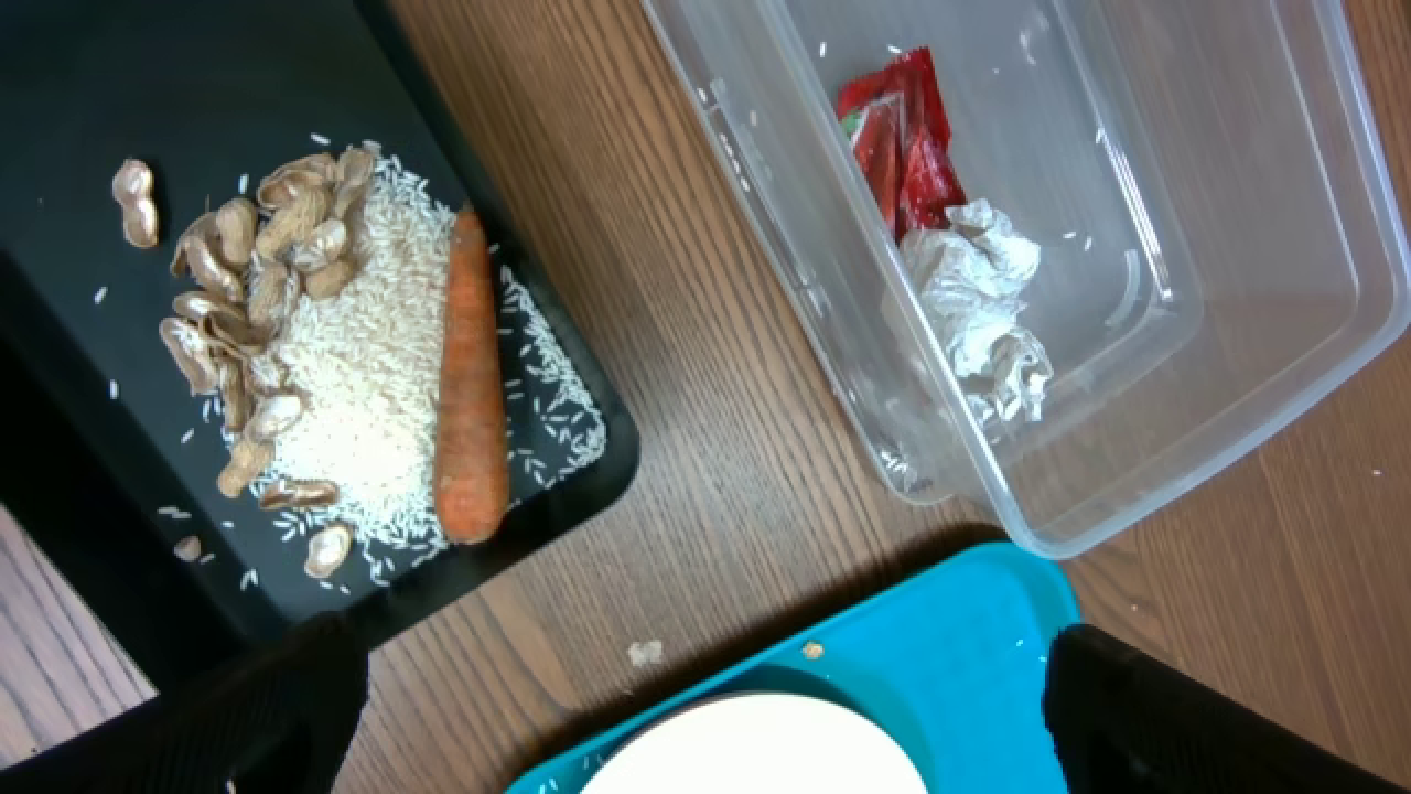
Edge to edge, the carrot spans 2.1cm.
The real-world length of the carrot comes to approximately 12.4cm.
